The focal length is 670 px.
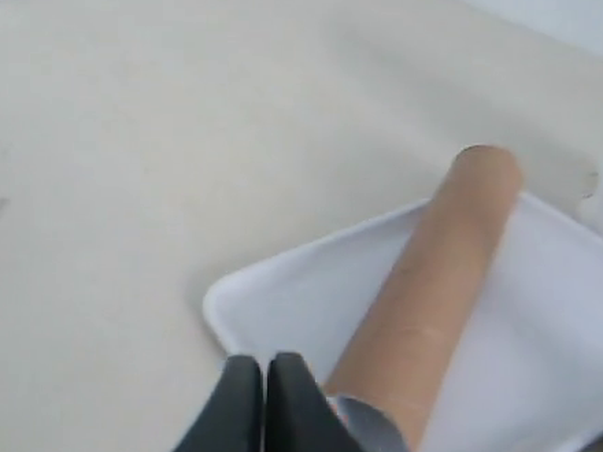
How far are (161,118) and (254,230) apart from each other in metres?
0.197

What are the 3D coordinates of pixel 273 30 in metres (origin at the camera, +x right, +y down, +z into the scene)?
(-0.034, -0.235, 0.813)

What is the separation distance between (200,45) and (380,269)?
0.429 metres

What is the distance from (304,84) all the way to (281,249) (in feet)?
0.919

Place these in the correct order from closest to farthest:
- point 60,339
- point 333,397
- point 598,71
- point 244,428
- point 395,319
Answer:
point 244,428
point 333,397
point 395,319
point 60,339
point 598,71

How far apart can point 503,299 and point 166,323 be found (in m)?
0.208

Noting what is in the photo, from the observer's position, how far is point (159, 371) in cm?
36.6

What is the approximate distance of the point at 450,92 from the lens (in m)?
0.681

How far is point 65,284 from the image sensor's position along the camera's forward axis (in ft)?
1.382

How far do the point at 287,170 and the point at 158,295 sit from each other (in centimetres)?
17.4

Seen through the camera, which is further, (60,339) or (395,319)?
(60,339)

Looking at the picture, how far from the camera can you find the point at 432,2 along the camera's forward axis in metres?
0.917

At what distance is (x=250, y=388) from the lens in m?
0.100

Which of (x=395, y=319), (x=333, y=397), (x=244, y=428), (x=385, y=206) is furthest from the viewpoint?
(x=385, y=206)

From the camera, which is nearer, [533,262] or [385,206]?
[533,262]

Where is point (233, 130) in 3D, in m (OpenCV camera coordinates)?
(-0.061, -0.085, 0.600)

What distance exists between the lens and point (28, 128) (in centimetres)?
58.9

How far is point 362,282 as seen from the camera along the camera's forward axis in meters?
0.433

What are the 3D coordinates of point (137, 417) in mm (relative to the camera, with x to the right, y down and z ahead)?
(-83, 97, 340)

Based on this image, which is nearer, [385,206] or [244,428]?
[244,428]

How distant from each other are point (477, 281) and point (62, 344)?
0.236 metres

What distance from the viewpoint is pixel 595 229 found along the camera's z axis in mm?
487

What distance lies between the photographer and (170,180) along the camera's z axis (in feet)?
1.732
